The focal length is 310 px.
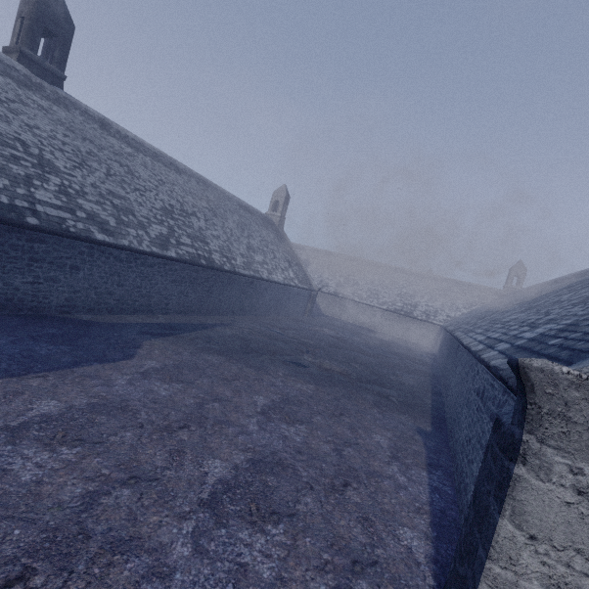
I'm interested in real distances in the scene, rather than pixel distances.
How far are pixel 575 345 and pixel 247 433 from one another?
6.04 meters

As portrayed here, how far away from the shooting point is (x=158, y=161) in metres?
19.5

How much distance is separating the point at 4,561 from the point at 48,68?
18698mm

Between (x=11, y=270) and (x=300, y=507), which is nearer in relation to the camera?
(x=300, y=507)

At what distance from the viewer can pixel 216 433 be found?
6398 mm

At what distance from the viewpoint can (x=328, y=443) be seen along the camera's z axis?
7.28 m

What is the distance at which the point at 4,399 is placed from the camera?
560 centimetres

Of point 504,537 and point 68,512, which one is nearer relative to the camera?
point 504,537

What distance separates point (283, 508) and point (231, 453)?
57.5 inches

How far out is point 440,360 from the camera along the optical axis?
23.5 metres

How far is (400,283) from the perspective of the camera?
1655 inches

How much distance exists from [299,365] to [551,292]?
13.6 meters

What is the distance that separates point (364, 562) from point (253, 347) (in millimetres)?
10183

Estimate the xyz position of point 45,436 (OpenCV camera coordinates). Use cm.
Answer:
(-393, 224, 498)

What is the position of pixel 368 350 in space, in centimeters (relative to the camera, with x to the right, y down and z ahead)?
(517, 392, 2196)

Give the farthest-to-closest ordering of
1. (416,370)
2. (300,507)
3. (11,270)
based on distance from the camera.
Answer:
(416,370) > (11,270) > (300,507)

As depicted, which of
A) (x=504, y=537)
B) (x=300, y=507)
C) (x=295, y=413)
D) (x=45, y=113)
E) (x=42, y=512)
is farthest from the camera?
(x=45, y=113)

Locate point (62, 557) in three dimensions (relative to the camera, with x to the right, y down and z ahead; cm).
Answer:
(-243, 274, 332)

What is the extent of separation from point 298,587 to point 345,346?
17.6 meters

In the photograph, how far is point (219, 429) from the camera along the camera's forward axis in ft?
21.7

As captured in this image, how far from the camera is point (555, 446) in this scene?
2.87 meters

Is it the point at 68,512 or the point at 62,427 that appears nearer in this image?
the point at 68,512

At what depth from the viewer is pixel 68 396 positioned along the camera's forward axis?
20.5 feet
